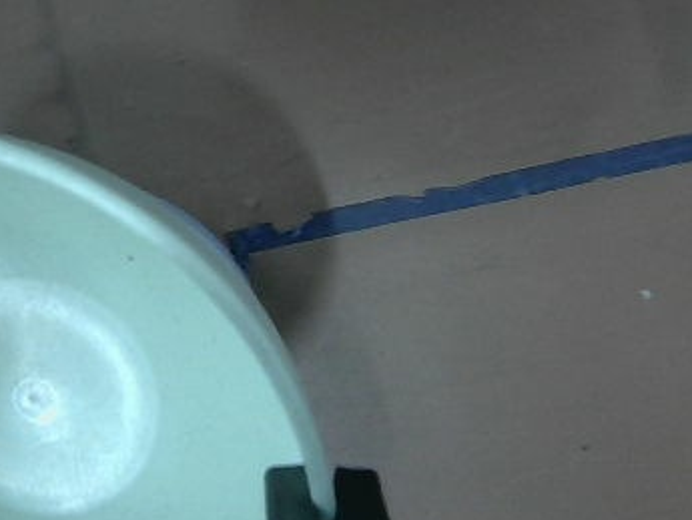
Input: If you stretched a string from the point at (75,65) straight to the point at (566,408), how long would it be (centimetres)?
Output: 22.7 cm
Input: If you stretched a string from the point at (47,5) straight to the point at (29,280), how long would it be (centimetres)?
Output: 15.8 cm
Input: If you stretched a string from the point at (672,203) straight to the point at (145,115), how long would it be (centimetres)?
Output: 19.4 cm
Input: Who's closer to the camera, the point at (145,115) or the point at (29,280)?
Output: the point at (29,280)
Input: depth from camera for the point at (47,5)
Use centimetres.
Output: 32.8 cm
